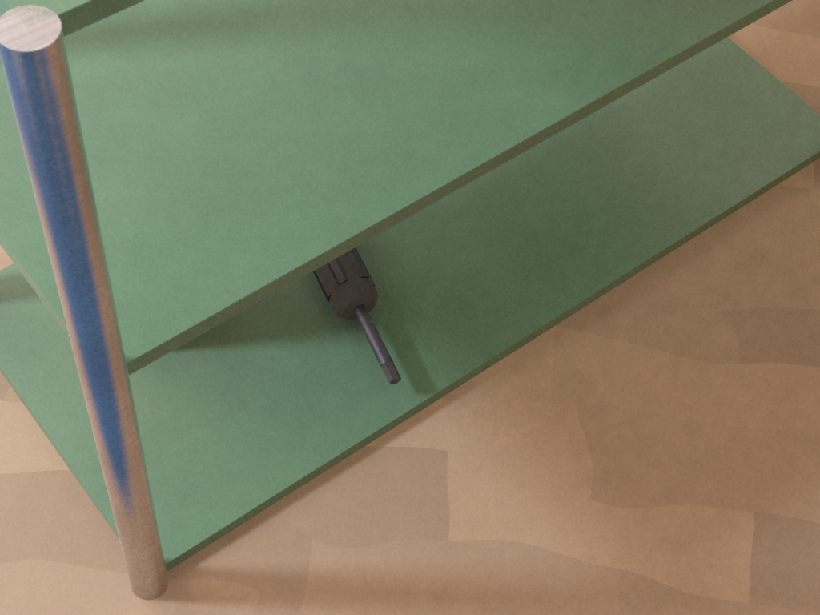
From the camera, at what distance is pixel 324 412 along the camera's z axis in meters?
0.686

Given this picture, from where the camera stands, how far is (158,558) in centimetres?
61.0

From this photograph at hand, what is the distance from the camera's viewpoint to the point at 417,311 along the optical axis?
28.46 inches

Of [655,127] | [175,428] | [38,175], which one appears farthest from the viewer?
[655,127]

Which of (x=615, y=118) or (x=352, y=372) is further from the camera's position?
(x=615, y=118)

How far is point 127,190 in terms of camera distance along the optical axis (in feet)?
1.790

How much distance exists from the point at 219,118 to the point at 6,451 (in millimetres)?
210

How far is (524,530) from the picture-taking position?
665mm

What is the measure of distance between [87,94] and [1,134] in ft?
0.125

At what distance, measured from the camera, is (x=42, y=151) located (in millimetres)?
389

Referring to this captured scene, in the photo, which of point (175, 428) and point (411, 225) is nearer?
point (175, 428)

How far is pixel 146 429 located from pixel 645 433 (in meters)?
0.240

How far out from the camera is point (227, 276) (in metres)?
0.525

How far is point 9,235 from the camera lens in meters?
0.530

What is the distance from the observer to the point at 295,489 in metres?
0.670

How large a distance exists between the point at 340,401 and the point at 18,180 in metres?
0.207

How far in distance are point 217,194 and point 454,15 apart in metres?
0.139

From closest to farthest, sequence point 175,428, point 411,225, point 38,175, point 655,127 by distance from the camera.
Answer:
1. point 38,175
2. point 175,428
3. point 411,225
4. point 655,127

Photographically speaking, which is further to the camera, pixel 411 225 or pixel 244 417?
pixel 411 225

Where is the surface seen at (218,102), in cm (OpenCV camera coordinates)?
(-7.7, -8.2, 57.5)

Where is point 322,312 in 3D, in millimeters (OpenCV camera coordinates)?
(-44, 3, 719)

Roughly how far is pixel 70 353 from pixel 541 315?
0.769 feet

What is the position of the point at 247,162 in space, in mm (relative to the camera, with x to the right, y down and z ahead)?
(-63, -56, 557)
